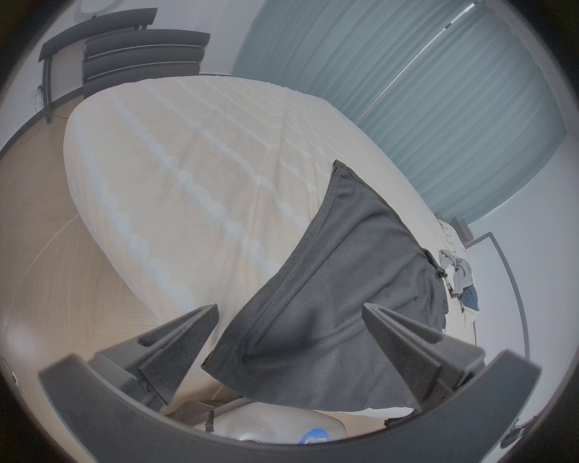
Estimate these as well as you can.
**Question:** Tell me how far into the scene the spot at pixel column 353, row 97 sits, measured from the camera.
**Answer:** ~110.2 centimeters

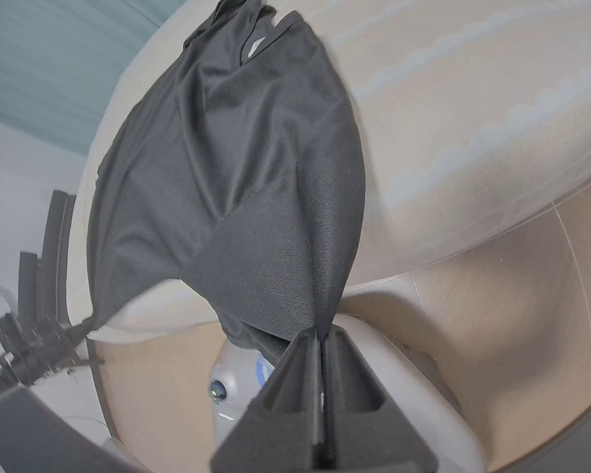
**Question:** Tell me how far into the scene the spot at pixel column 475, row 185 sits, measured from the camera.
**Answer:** ~10.2 centimeters

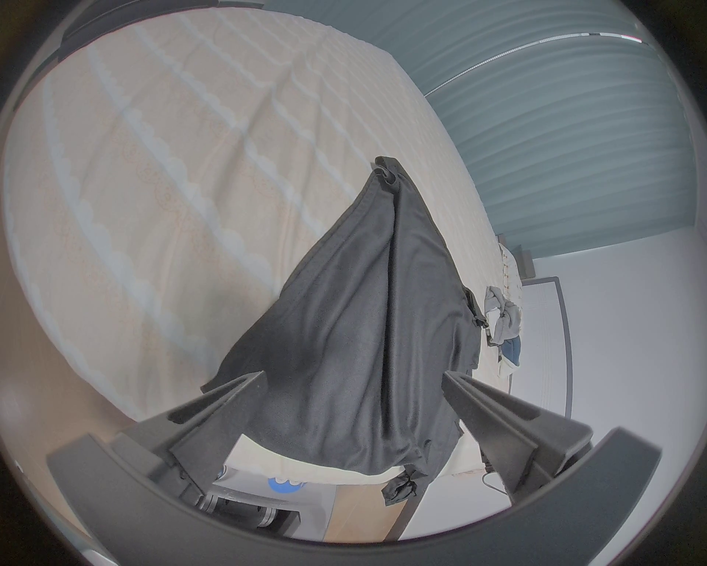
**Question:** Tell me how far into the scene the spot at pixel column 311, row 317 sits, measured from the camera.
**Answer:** ~15.9 centimeters

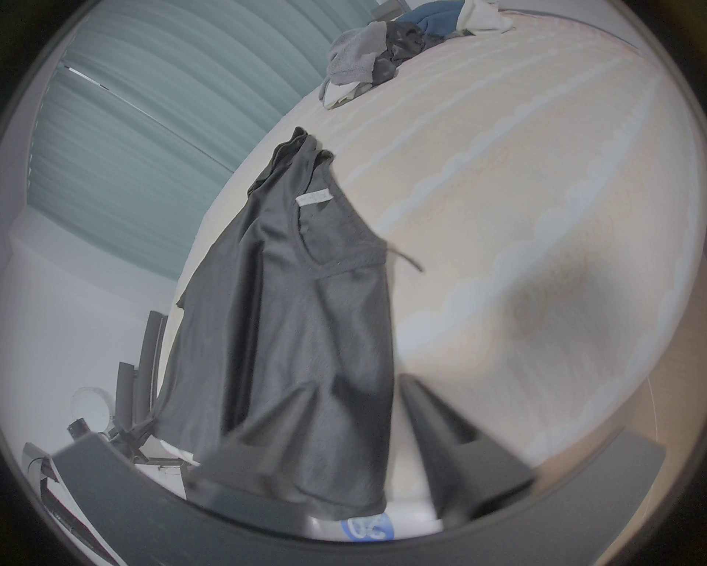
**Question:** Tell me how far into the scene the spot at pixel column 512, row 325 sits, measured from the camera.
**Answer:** ~6.5 centimeters

